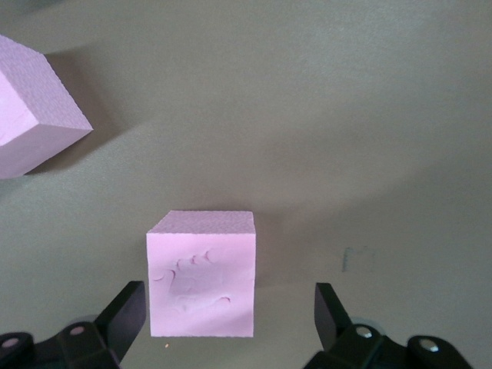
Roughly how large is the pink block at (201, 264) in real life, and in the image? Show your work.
Real span ≈ 7.8 cm
Edge pixels: (201, 211), (201, 336)
Span in the image = 336 - 211 = 125 px
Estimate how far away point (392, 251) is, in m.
0.228
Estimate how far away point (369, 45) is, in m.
0.206
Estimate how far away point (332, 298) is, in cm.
13.2
